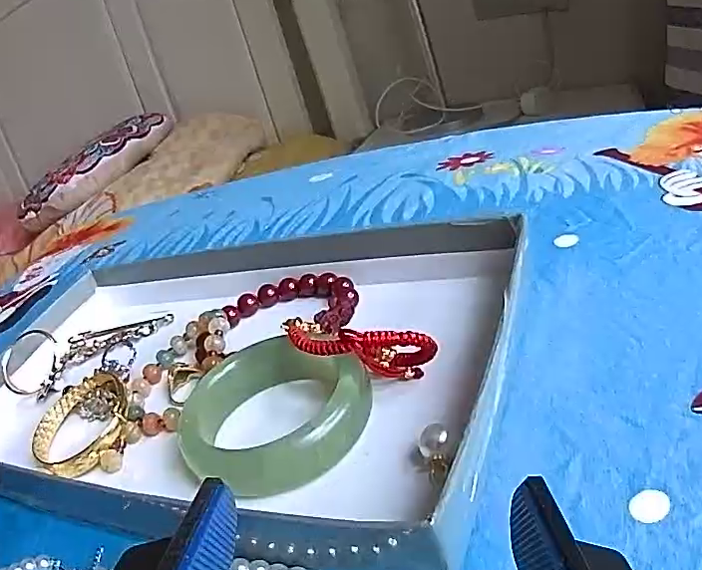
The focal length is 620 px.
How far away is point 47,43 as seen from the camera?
134.8cm

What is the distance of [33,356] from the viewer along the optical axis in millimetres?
349

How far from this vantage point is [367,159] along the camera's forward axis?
0.512m

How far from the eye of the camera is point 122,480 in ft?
0.798

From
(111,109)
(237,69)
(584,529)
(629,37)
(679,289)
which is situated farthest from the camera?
(111,109)

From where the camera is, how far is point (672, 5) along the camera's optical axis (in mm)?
725

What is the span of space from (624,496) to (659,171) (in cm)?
24.9

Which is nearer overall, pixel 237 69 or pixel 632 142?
pixel 632 142

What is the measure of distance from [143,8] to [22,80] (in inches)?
18.37

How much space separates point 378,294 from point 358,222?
0.108 meters

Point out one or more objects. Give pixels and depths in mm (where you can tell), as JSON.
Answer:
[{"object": "gold bangle", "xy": [71, 427]}, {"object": "pearl earring", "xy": [435, 442], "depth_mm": 196}, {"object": "dark red bead bracelet", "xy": [305, 285]}, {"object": "shallow grey box", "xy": [505, 333], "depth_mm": 203}, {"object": "green jade bangle", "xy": [275, 418]}]

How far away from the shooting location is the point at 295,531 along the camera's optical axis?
0.162 meters

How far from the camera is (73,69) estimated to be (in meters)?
1.370

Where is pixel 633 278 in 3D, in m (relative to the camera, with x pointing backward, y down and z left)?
(-0.259, -0.005, -0.128)

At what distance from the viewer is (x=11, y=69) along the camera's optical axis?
55.87 inches

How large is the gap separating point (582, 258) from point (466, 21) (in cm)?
94.6

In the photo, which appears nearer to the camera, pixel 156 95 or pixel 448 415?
pixel 448 415

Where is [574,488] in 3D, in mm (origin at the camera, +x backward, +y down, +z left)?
(-174, 62, -69)
